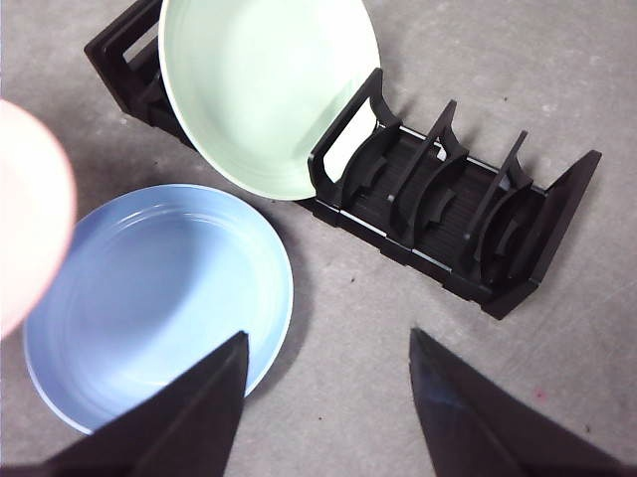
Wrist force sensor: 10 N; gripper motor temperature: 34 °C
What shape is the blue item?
Round, like a disc.
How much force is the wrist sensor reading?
10 N
Quick check: how far is the blue plate @ (150,299) from the surface at (37,325)?
about 79 mm
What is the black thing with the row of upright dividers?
It's a dish rack.
Depth estimate for the green plate @ (259,88), please.
about 359 mm
The rack @ (459,219) from the green plate @ (259,88), distance?
about 197 mm
Need the farther of the surface at (37,325) and the rack @ (459,219) from the camera.
the rack @ (459,219)
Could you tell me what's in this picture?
A robot's gripper hovers over a mottled grey-brown surface with some pastel-coloured plates and a black slotted rack.
